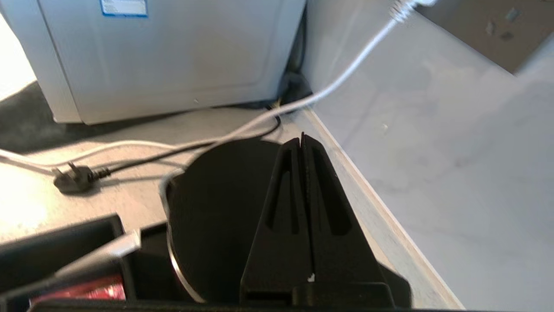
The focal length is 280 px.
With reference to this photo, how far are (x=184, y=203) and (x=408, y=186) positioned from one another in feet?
1.01

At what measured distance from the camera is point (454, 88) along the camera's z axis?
0.28 metres

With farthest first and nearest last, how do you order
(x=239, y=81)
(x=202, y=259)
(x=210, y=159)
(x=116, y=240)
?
(x=239, y=81) > (x=116, y=240) > (x=210, y=159) > (x=202, y=259)

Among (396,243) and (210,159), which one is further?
(396,243)

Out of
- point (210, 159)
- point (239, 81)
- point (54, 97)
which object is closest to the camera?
point (210, 159)

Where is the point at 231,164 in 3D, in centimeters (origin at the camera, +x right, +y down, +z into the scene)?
(-2.7, 0.4, 16.0)

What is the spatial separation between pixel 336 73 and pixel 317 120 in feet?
0.31

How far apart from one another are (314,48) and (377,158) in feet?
0.68

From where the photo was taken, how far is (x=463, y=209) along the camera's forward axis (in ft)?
1.00

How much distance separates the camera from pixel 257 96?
48.6 cm

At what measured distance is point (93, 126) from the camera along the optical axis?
1.245ft

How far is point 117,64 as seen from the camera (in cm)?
32.7

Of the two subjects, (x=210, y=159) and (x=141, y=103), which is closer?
(x=210, y=159)

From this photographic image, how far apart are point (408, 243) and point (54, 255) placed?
1.252 feet

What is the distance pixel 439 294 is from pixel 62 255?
1.304 ft

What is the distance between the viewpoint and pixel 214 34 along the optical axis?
14.10 inches

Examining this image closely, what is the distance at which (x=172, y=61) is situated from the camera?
359mm

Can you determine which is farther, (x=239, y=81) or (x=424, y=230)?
(x=239, y=81)

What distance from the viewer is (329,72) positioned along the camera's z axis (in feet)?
1.45

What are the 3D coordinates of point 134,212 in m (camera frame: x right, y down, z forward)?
(-0.179, 0.069, 0.348)

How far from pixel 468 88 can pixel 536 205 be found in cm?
12.2

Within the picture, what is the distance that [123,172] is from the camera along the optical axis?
372 mm

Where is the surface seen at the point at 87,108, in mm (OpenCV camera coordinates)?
(-240, -62, 349)
